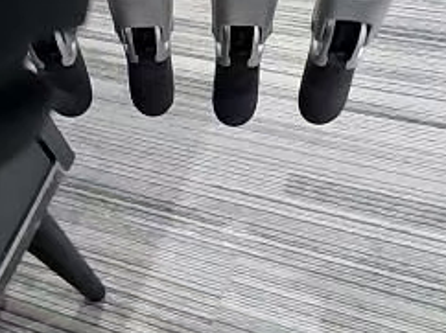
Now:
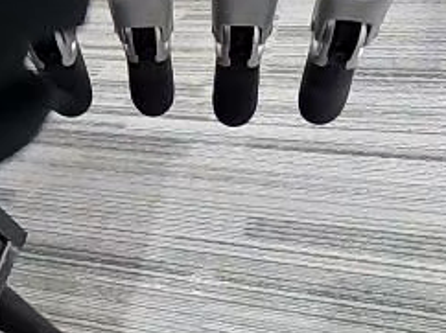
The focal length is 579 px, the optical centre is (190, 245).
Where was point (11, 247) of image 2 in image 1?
[59, 167]
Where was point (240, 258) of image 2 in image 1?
[276, 215]
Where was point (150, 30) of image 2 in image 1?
on the gripper
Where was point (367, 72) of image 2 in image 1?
[433, 36]
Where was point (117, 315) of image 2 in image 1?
[144, 257]
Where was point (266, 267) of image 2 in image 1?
[302, 227]
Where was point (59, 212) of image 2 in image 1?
[94, 146]
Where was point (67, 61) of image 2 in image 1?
on the gripper
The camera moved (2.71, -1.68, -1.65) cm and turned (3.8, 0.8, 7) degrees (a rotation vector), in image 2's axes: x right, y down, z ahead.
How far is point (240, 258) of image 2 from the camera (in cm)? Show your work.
Match in image 1: (276, 215)
Lens distortion: small
Corrected for the turn = (276, 215) rotated by (-3.8, -0.8, -7) degrees = (266, 244)
Shift in x = 266 - 240 = 26 px
Pixels from centre = 266 - 190 = 76 px
Depth = (focal length × move right - pixels from centre × move ahead) / shift = (579 × 2.71 - 76 × (-1.65)) / 26 = (1569.09 - (-125.4)) / 26 = 1694.49 / 26 = 65.2 cm
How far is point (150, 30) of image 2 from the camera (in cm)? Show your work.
Match in image 1: it moves with the camera, so can't triangulate
Estimated depth ≈ 16.4 cm
